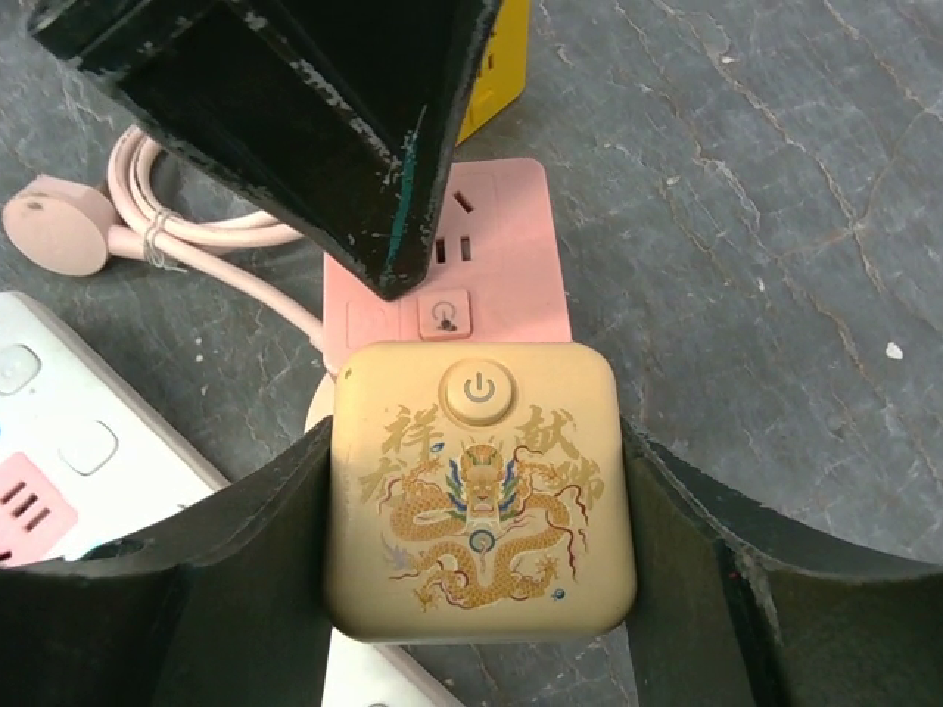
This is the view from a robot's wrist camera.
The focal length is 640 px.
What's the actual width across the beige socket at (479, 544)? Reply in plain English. About 0.054 m across.
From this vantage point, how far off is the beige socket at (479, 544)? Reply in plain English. Maybe 0.112 m.
